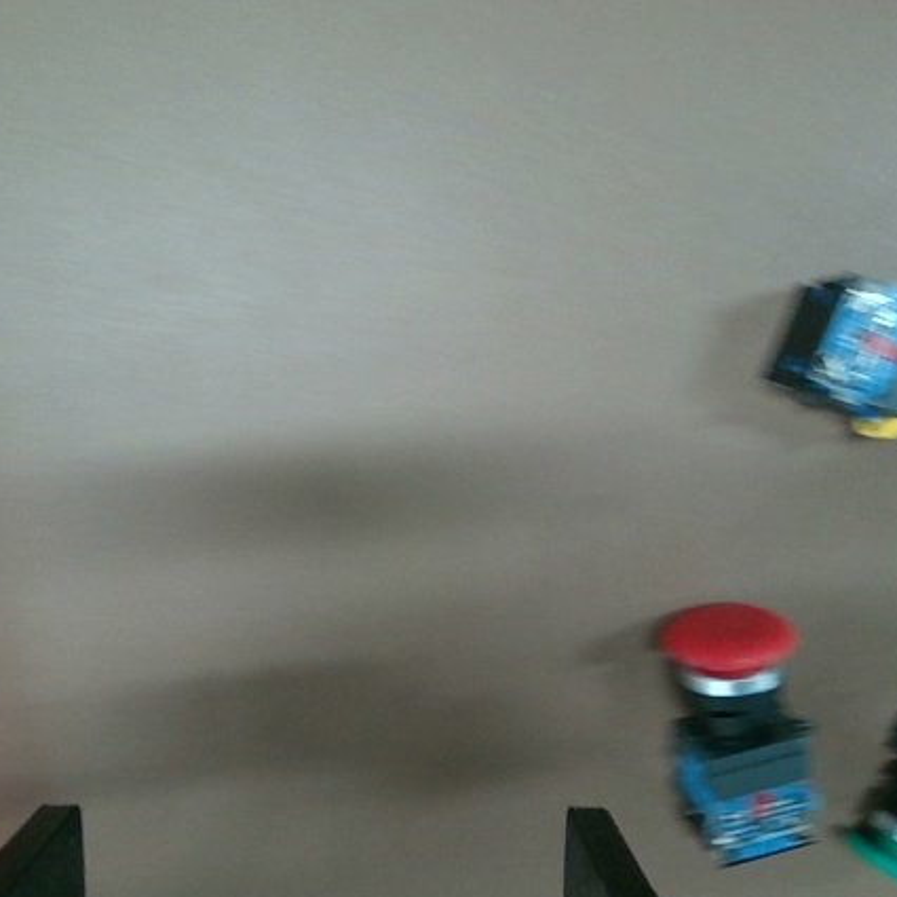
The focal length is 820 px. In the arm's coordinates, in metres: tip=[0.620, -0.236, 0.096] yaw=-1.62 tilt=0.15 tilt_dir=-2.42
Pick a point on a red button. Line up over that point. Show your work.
Red button: pixel (724, 638)
Where the gripper would land: (313, 651)
Gap right in the image: about 0.127 m
Gap up in the image: about 0.004 m
Image right, in the arm's axes = (cos(yaw), sin(yaw)) = (cos(-1.62), sin(-1.62)) = (-0.049, -0.999)
Image up, in the arm's axes = (-sin(yaw), cos(yaw)) = (0.999, -0.049)
Move = gap right * image right + gap up * image up = 0.127 * (-0.049, -0.999) + 0.004 * (0.999, -0.049) = (-0.002, -0.127) m
Goal = tip + move = (0.620, -0.236) + (-0.002, -0.127) = (0.618, -0.363) m
Length of the move = sqrt((-0.002)^2 + (-0.127)^2) = 0.127 m
Already lined up (within 0.02 m)? 0.127 >= 0.02, so no
